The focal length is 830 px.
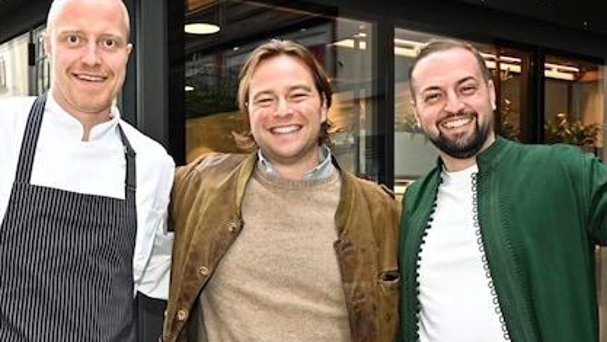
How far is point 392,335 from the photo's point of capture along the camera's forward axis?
2275mm

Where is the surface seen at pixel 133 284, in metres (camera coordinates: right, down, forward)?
(-0.42, 0.28, 2.02)

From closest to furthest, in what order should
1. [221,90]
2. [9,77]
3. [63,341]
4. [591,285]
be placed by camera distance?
[63,341] → [591,285] → [221,90] → [9,77]

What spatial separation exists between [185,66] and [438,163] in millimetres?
1384

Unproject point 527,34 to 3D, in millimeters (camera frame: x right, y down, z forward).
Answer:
(1320, -803, 4983)

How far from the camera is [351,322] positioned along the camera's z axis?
87.0 inches

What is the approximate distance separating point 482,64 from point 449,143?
0.76ft

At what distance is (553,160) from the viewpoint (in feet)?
7.15

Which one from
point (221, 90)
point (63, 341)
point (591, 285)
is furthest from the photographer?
point (221, 90)

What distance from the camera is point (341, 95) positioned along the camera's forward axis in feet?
13.5

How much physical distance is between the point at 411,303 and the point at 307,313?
0.28 metres

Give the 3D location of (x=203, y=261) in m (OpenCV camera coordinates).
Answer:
(-0.27, 0.24, 2.21)

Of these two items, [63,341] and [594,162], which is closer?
[63,341]

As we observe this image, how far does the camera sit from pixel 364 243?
7.42ft

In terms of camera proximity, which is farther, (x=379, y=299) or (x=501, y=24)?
(x=501, y=24)

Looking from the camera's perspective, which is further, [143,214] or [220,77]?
[220,77]

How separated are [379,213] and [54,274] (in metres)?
0.95

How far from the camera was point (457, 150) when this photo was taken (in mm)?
2235

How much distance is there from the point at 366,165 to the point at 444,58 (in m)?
1.97

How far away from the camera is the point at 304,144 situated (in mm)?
2231

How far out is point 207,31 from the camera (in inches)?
138

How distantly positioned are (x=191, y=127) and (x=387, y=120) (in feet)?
3.90

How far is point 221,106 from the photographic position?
11.7 ft
